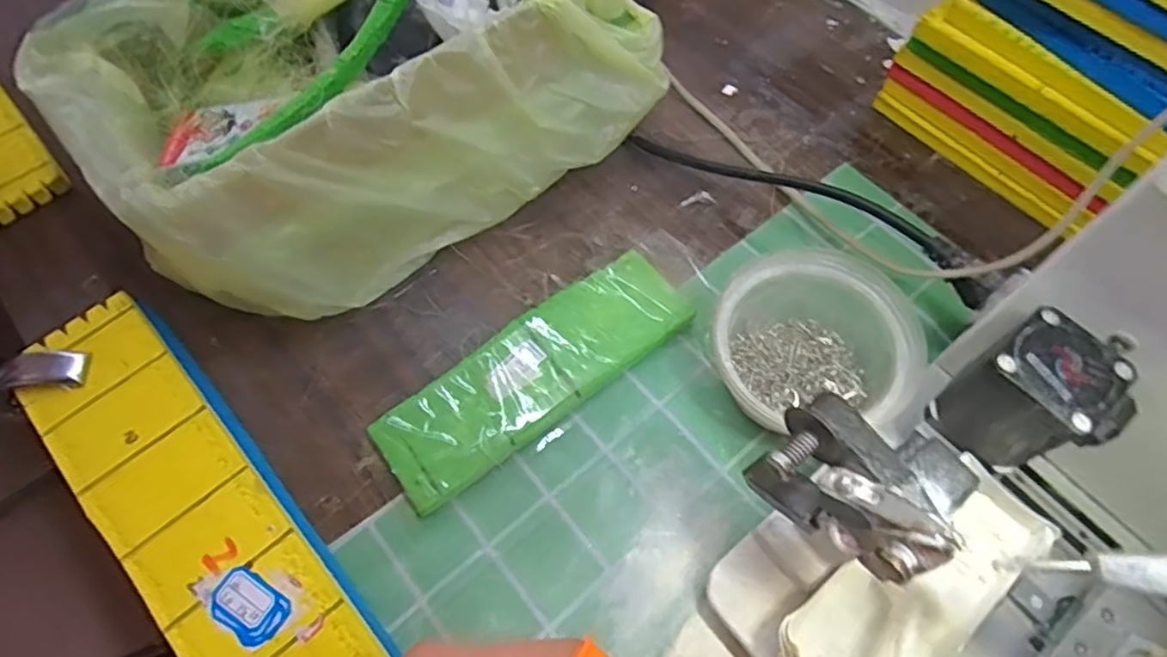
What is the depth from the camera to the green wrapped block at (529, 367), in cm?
35.6
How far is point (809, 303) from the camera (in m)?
0.318
